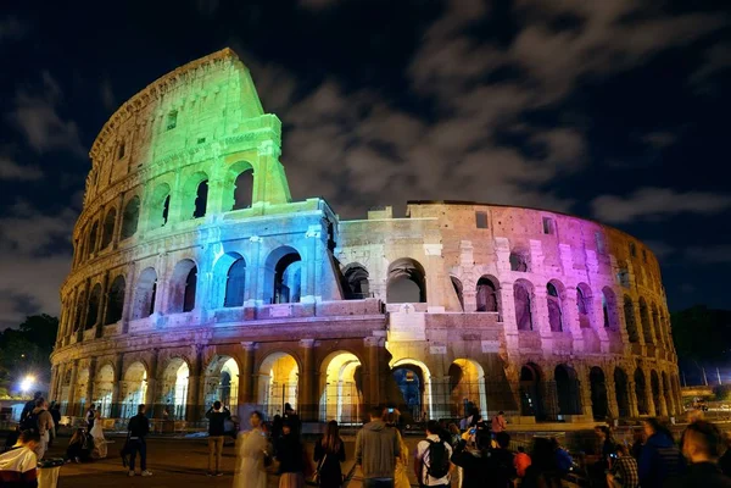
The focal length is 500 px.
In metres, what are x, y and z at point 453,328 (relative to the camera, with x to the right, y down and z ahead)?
(4.23, 4.05, 23.72)

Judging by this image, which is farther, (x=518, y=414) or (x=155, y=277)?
(x=155, y=277)

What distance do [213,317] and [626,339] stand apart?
24949 mm

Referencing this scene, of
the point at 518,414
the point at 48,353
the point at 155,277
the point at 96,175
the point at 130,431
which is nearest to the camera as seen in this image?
the point at 130,431

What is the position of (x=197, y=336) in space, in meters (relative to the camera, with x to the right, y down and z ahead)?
(-7.68, 4.22, 22.72)

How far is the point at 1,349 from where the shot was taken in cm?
6000

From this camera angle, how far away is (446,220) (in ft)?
93.4

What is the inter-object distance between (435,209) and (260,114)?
11.3 m

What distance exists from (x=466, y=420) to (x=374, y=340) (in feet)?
22.8

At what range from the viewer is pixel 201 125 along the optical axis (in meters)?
27.6

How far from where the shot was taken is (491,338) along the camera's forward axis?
928 inches

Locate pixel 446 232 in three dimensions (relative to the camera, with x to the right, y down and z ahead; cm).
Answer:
(462, -66, 2825)

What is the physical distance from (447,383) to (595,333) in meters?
12.0

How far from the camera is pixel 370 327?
67.6 ft

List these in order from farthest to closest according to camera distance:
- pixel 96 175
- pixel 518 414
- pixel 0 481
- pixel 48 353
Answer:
1. pixel 48 353
2. pixel 96 175
3. pixel 518 414
4. pixel 0 481

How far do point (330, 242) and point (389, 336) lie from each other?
5426mm

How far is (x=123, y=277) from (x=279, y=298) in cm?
930

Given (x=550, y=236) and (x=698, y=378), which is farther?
(x=698, y=378)

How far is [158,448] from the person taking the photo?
15812 millimetres

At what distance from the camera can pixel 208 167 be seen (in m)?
26.3

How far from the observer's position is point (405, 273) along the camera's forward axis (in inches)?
1133

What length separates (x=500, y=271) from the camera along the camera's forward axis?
28078 millimetres

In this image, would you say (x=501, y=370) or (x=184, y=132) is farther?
(x=184, y=132)
